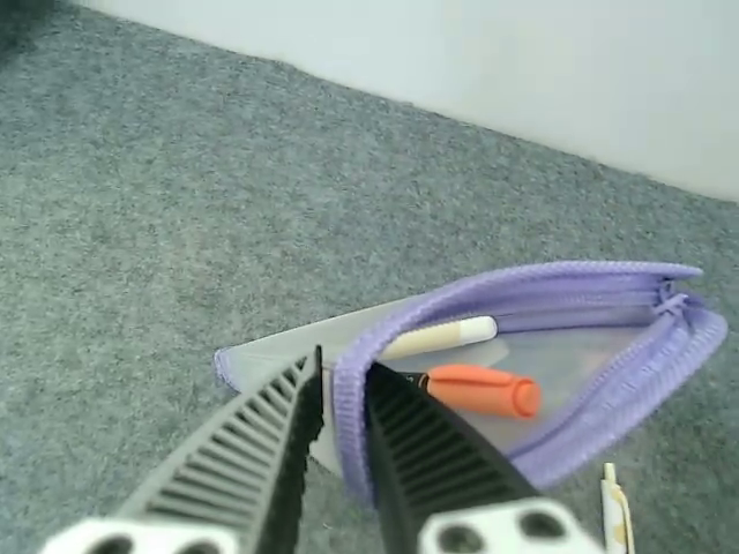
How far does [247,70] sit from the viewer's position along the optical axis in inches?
16.29

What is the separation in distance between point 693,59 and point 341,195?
0.873ft

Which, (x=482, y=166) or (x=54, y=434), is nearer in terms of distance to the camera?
(x=54, y=434)

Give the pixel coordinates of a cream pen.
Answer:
(439,337)

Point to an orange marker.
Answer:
(479, 391)

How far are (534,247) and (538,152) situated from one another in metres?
0.098

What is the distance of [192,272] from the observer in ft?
1.063

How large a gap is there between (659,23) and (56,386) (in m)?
0.434

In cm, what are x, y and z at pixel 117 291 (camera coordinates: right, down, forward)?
(-14.8, 0.8, 30.9)

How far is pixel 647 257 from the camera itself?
1.350 ft

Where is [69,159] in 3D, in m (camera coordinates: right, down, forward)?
(-0.195, -0.078, 0.343)

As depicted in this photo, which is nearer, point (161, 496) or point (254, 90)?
point (161, 496)

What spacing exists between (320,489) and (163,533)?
22.5 centimetres

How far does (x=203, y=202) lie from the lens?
1.146 feet

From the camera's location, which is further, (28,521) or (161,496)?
(28,521)

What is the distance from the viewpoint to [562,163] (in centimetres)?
44.2

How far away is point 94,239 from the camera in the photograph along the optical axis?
32.1 cm

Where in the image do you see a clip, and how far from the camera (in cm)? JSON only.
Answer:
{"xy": [614, 515], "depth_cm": 30.5}

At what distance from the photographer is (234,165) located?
36.9 centimetres

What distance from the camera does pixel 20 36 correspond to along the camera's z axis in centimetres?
38.3
